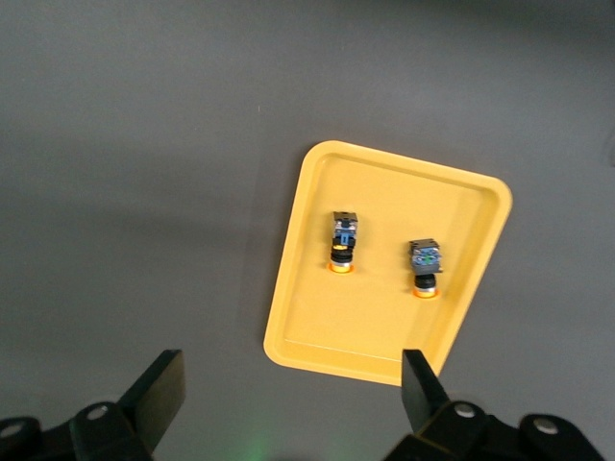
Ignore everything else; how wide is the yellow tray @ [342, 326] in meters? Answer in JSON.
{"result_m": 0.265}
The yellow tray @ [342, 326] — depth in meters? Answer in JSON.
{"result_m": 0.556}
